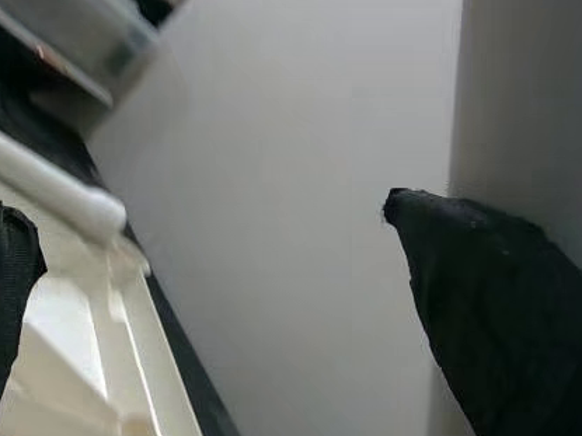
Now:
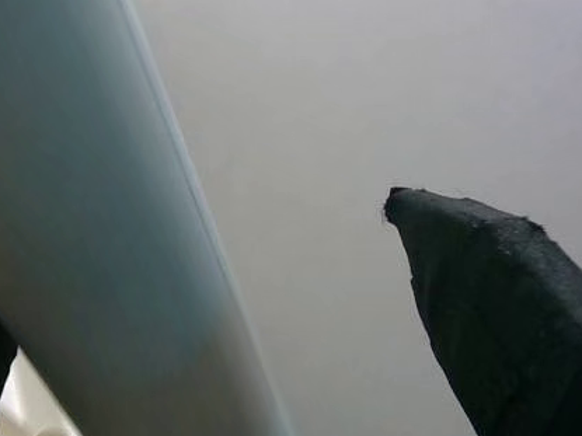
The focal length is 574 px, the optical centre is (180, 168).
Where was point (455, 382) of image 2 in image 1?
on the gripper
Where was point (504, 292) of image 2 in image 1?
on the gripper
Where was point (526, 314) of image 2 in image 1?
on the gripper
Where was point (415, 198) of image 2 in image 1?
on the gripper
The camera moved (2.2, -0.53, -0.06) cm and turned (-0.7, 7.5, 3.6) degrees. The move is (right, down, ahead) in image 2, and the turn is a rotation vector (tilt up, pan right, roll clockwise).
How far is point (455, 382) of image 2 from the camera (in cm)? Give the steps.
Match in image 1: it moves with the camera, so can't triangulate
Depth: about 8.2 cm
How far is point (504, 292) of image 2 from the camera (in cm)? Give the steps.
Match in image 1: it moves with the camera, so can't triangulate
Depth: about 7.2 cm
